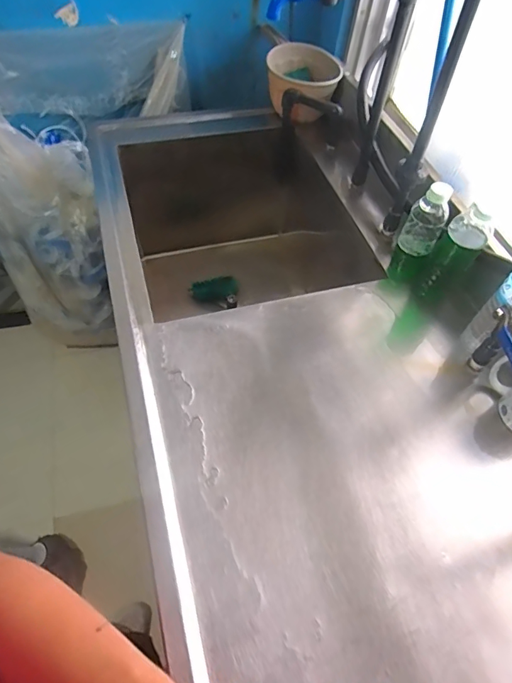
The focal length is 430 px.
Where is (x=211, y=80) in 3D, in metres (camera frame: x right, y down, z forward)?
(-0.118, -0.683, 1.124)

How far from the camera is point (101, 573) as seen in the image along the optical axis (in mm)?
1262

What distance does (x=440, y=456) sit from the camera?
0.75m

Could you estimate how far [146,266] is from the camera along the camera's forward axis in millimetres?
1210

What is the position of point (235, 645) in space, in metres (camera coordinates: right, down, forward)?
(-0.022, 0.329, 0.465)

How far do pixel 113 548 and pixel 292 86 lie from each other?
4.388ft

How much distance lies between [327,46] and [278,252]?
1.723 feet

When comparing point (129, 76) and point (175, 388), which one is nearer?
point (175, 388)

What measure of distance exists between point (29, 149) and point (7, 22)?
0.24m

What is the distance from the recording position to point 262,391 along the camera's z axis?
639mm

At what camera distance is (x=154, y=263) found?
3.968 feet

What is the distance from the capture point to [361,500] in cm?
55.6

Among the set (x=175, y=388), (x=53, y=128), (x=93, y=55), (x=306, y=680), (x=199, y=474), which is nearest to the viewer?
(x=306, y=680)

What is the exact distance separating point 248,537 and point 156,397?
22.6cm

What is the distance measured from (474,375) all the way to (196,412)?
44.1cm

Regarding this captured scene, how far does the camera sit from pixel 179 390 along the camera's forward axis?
0.63m

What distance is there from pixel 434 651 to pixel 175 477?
1.156 ft

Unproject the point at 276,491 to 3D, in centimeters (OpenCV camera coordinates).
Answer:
(2.7, 19.5, 55.9)

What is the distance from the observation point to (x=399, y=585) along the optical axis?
501 mm

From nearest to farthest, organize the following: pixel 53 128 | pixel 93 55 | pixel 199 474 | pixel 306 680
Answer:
pixel 306 680, pixel 199 474, pixel 93 55, pixel 53 128

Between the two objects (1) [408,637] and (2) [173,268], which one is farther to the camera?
(2) [173,268]

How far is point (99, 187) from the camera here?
90.1 cm

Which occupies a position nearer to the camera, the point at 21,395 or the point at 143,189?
the point at 143,189
